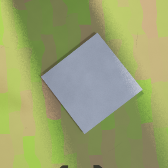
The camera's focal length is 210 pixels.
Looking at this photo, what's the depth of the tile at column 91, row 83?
It's roughly 22.8 cm from the lens.
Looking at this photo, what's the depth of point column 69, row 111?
It's roughly 22.7 cm from the lens.
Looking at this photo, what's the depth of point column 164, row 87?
It's roughly 23.0 cm from the lens.
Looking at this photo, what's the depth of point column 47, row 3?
It's roughly 23.7 cm from the lens.
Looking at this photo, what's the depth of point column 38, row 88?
It's roughly 23.4 cm from the lens.
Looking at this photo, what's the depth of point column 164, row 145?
It's roughly 22.8 cm from the lens.
